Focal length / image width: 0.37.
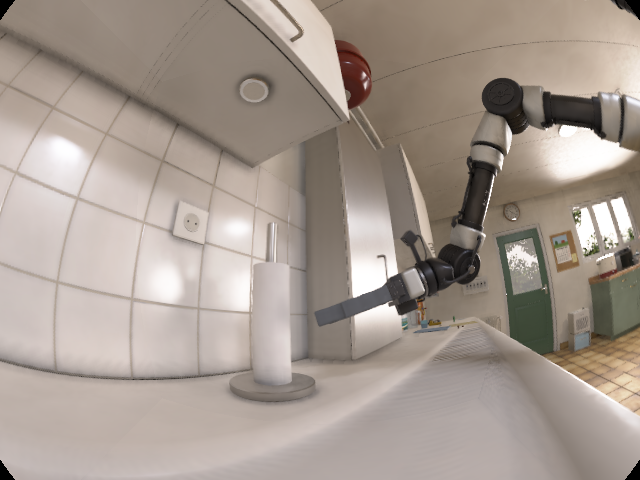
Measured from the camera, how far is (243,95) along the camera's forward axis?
41.7 centimetres

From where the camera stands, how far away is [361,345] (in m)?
0.69

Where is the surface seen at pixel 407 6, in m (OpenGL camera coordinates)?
(0.481, 1.284, -0.758)

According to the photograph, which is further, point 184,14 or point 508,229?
point 508,229

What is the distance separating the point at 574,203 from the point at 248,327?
4784 millimetres

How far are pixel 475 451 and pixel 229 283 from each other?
0.57m

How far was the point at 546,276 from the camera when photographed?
2.36m

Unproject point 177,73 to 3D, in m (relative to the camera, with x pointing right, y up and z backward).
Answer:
(-0.297, 0.347, -0.336)

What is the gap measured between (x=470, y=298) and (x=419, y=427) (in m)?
3.63

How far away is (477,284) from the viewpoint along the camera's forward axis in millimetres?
2903

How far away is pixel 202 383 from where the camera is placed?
35.8 cm

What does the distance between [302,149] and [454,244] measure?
0.81 metres

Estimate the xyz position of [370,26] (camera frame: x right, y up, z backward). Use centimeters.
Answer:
(28.9, 122.2, -92.1)

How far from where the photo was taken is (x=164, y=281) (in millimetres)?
398

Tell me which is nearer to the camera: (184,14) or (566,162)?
(184,14)

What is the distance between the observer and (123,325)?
0.30m

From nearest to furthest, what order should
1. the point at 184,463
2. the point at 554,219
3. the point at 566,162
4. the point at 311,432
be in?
the point at 184,463
the point at 311,432
the point at 566,162
the point at 554,219

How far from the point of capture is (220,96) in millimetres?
421

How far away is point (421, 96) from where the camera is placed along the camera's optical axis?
55.22 inches

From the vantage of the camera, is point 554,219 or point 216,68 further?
point 554,219

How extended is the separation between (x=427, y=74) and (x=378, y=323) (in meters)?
1.59

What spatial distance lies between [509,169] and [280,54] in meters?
3.04

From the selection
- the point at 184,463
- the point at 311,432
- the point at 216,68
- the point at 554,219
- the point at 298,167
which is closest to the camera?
the point at 184,463
